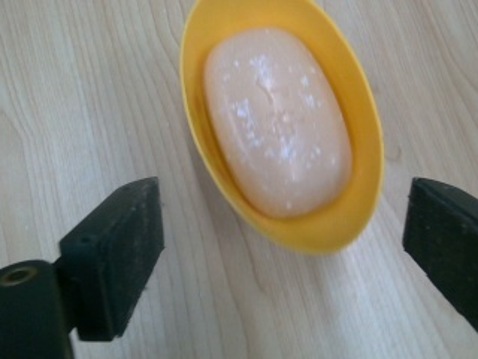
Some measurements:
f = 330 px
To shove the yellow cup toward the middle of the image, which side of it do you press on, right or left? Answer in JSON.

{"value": "right"}

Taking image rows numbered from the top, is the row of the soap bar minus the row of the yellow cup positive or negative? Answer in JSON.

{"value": "negative"}

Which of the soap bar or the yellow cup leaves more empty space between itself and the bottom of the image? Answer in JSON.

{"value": "the soap bar"}

